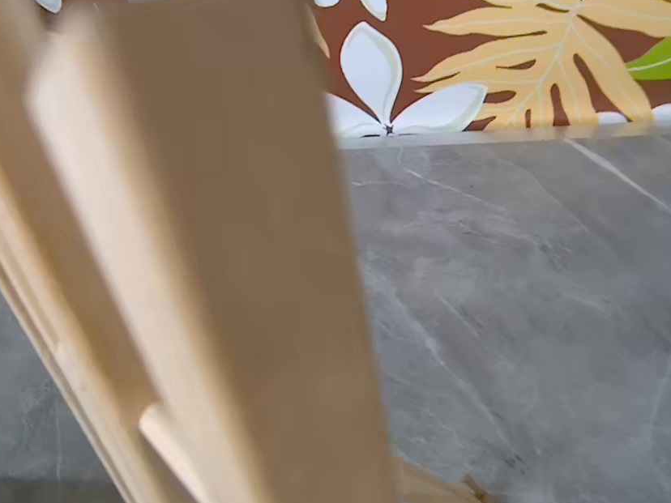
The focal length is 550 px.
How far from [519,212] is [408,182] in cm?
11.3

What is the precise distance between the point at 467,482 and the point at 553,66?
0.34 meters

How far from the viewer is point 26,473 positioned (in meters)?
0.46

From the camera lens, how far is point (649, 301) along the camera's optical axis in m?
0.35

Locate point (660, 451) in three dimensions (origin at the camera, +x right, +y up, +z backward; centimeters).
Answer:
(18.8, -10.7, -29.7)

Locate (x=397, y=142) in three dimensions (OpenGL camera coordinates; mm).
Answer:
(66, 103, -559)

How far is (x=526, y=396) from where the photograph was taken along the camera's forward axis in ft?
1.14

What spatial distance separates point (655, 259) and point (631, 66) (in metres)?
0.17

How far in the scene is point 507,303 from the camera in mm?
393

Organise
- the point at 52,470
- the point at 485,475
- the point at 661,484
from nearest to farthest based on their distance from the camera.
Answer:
the point at 661,484 → the point at 485,475 → the point at 52,470

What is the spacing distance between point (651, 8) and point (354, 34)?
0.25 m

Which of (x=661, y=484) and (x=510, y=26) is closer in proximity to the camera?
(x=661, y=484)

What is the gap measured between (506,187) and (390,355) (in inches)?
6.85

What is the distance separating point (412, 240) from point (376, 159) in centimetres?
11.8

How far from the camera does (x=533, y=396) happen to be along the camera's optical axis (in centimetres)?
34.5

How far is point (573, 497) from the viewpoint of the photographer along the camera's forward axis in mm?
300

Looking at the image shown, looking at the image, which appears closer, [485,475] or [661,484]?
[661,484]

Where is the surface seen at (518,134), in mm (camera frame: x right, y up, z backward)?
(176, 103, -511)

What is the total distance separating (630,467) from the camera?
0.30 metres

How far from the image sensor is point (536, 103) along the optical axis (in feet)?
1.66

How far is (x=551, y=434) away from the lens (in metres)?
0.33

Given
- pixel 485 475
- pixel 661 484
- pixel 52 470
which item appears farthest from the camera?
pixel 52 470
